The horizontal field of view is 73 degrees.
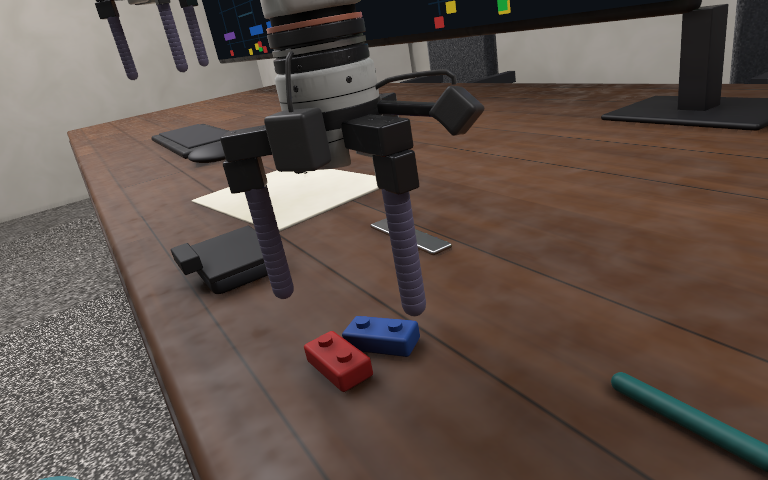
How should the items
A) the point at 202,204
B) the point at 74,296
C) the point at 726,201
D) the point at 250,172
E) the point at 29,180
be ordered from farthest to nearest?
the point at 29,180, the point at 74,296, the point at 202,204, the point at 726,201, the point at 250,172

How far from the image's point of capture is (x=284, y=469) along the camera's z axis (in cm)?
33.1

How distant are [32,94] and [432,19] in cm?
410.1

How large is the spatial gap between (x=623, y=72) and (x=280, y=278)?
116.56 inches

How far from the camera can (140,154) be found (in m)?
1.592

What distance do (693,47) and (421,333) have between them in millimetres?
783

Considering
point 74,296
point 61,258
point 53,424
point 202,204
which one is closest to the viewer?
point 202,204

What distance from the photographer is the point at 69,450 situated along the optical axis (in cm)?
151.2

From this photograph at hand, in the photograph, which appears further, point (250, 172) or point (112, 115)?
point (112, 115)

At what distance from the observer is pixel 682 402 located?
31.0 cm

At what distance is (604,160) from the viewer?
2.587 ft

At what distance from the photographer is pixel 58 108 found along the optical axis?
427.4 centimetres

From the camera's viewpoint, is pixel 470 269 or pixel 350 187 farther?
pixel 350 187

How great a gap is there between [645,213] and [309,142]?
0.444 m

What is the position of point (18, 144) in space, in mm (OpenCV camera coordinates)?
(-2973, -777, 4191)

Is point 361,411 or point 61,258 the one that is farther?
point 61,258

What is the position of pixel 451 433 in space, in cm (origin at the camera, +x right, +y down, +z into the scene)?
(4.4, 12.6, 33.5)

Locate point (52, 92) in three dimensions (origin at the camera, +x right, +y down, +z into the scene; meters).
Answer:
(-2.718, -1.209, 4.225)

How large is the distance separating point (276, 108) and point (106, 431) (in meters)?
1.291

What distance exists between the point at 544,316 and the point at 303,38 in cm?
29.2

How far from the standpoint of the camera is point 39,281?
2.844 metres

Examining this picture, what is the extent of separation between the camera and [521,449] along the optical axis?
1.030 feet

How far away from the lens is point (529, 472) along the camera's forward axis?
0.298 metres
